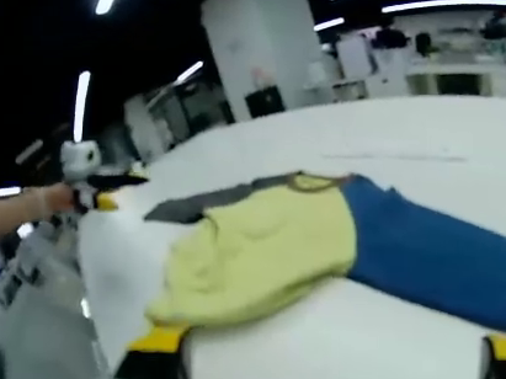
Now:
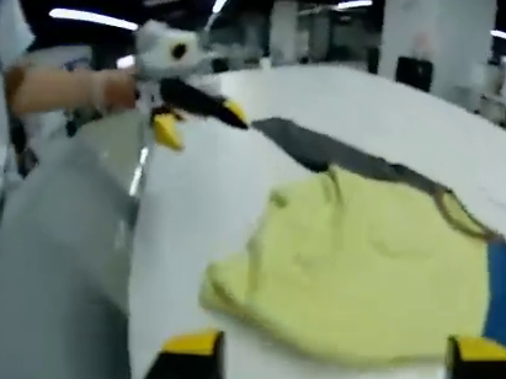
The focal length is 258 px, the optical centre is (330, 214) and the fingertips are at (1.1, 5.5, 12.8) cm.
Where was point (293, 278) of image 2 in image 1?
[198, 287]
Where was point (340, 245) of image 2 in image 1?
[220, 250]
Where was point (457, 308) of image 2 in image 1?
[328, 239]
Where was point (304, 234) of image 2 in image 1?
[194, 257]
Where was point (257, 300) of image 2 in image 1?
[183, 312]
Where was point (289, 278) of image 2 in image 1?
[196, 288]
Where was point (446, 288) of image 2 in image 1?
[313, 233]
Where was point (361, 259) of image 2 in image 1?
[240, 251]
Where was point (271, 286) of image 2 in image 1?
[183, 296]
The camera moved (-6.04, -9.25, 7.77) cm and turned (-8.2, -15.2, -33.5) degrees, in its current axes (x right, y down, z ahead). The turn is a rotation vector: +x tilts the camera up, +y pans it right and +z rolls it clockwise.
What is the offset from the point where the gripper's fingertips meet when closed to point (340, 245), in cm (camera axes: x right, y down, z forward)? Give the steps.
Match in image 1: (220, 250)
Lens distortion: small
Corrected for the turn = (220, 250) rotated by (8.2, 15.2, 33.5) degrees = (299, 170)
Disparity in y = 170 - 245 = -75 px
Pixels from centre = 170 - 214 = -44 px
Depth = (focal length * move down - pixels from centre * move ahead) / disparity = (258 * (-9.25) - (-44) * 7.77) / (-75) = (-2386.5 - (-341.88)) / (-75) = -2044.62 / (-75) = 27.3 cm
Right of the camera = (x - centre x) * depth / focal length = (340 - 330) * 27.3 / 258 = 1.1 cm
Down from the camera = (y - centre y) * depth / focal length = (245 - 214) * 27.3 / 258 = 3.3 cm
From the fingertips = (right, down, depth) - fingertips = (1.1, 3.3, 27.3) - (1.1, 5.5, 12.8) = (0.0, -2.2, 14.5) cm
If I closed now, would that point be between the fingertips? no
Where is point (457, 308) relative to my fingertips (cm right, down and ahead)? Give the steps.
Match in image 1: (328, 239)
Lens distortion: too large to triangulate
Depth by eye ~ 23.0 cm
Right of the camera ~ 13.0 cm
Down from the camera ~ 9.6 cm
From the fingertips = (right, down, depth) - fingertips = (13.0, 9.6, 23.0) - (1.1, 5.5, 12.8) = (11.9, 4.1, 10.2) cm
If I closed now, would that point be between the fingertips? no
